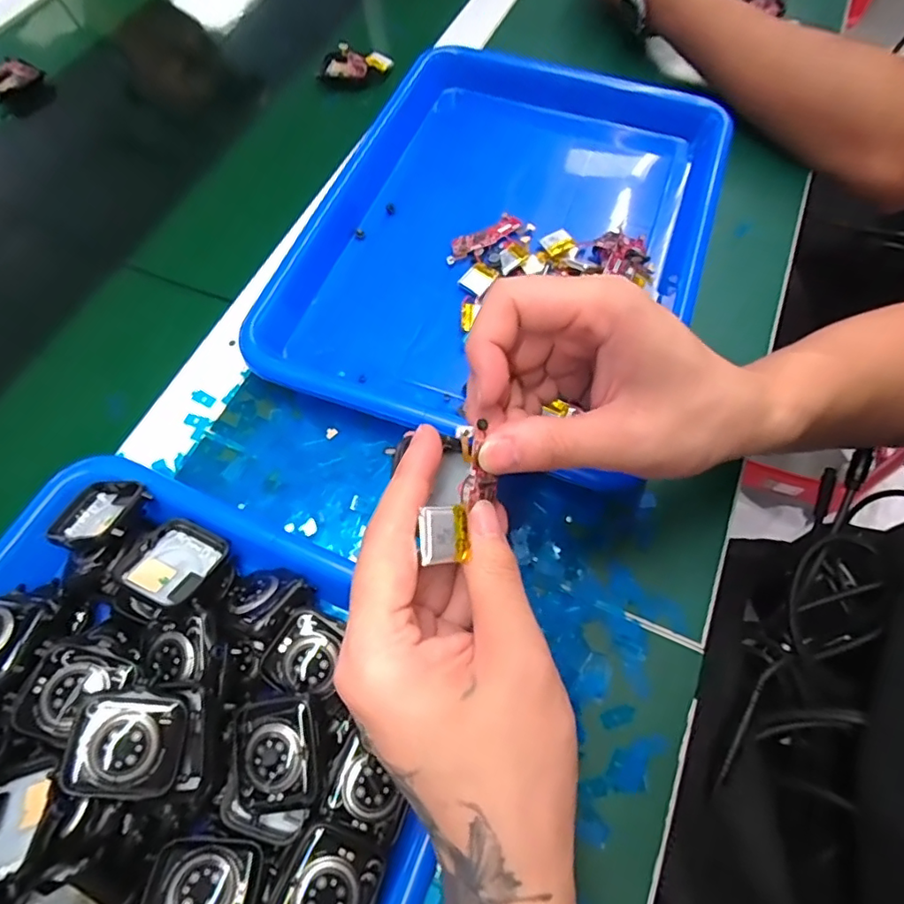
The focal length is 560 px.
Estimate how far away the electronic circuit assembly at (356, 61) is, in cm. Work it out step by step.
Opposite edges: (325, 57), (389, 73)
Real size ≈ 5.8 cm
Size in the image = √((389 - 325)² + (73 - 57)²) = 66 px
Distance from the camera = focal length × real size / size in the image = 560 × 5.8 / 66 = 49.2 cm
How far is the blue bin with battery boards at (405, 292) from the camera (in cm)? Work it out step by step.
Opposite edges: (315, 209), (698, 292)
Real size ≈ 27.6 cm
Size in the image = √((698 - 315)² + (292 - 209)²) = 392 px
Distance from the camera = focal length × real size / size in the image = 560 × 27.6 / 392 = 39.4 cm
